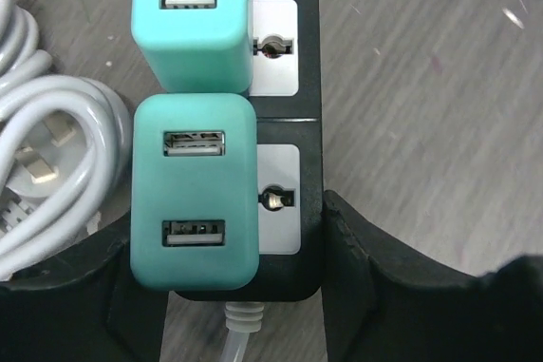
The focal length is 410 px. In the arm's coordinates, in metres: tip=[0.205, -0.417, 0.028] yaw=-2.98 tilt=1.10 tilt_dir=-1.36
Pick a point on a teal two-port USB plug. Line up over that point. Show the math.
Teal two-port USB plug: pixel (190, 22)
Where the gripper would land: (243, 200)
Error right in the picture ~ -0.004 m
Error up in the picture ~ 0.031 m
Picture right, in the arm's axes = (cos(yaw), sin(yaw)) = (cos(-2.98), sin(-2.98)) = (-0.987, -0.161)
Picture up, in the arm's axes = (-sin(yaw), cos(yaw)) = (0.161, -0.987)
Move = error right * picture right + error up * picture up = -0.004 * (-0.987, -0.161) + 0.031 * (0.161, -0.987) = (0.009, -0.030) m
Goal = tip + move = (0.205, -0.417) + (0.009, -0.030) = (0.214, -0.447) m
Length of the move = sqrt(0.009**2 + (-0.030)**2) = 0.031 m
Lined up to begin with (within 0.02 m)? 0.031 >= 0.02, so no
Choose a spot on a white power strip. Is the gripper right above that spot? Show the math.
White power strip: pixel (274, 82)
Where the gripper would land: (243, 200)
Error right in the picture ~ 0.013 m
Error up in the picture ~ 0.033 m
Picture right, in the arm's axes = (cos(yaw), sin(yaw)) = (cos(-2.98), sin(-2.98)) = (-0.987, -0.161)
Picture up, in the arm's axes = (-sin(yaw), cos(yaw)) = (0.161, -0.987)
Move = error right * picture right + error up * picture up = 0.013 * (-0.987, -0.161) + 0.033 * (0.161, -0.987) = (-0.008, -0.035) m
Goal = tip + move = (0.205, -0.417) + (-0.008, -0.035) = (0.197, -0.452) m
Length of the move = sqrt((-0.008)**2 + (-0.035)**2) = 0.036 m
Lined up (within 0.02 m)? 0.036 >= 0.02, so no
